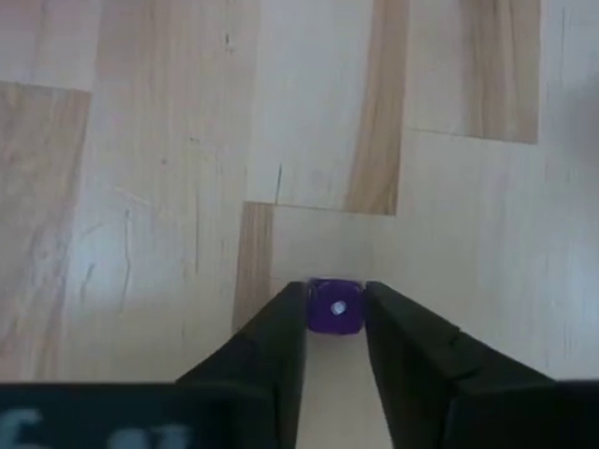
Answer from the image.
(1) Give me the depth of the tiny purple die at (335, 306). Use cm.
Solution: The tiny purple die at (335, 306) sits about 10.2 centimetres away.
(2) The spot at (316, 297) or the spot at (412, 392): which one is farther away from the camera?
Solution: It's the spot at (316, 297).
(3) Determine whether the spot at (26, 181) or the spot at (414, 367) is closer to the camera.
Solution: The spot at (414, 367) is nearer.
(4) Can you tell if the spot at (241, 206) is more than 20 centimetres away from the camera? Yes or no?
Solution: no
(5) Let me know whether the spot at (80, 92) is farther from the camera than 7 centimetres. Yes or no?
Solution: yes
